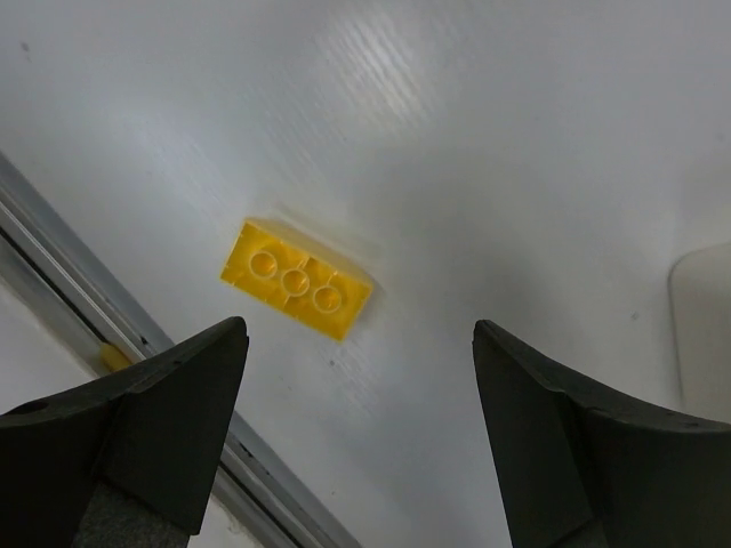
Q1. How far should the end effector advance along its axis to be level with the yellow lego at pixel column 275, row 263?
A. 1.8 in
B. 0.9 in
A1. A

Q2. Is the tool tip left of the yellow lego at pixel column 275, row 263?
A. Yes
B. No
A2. B

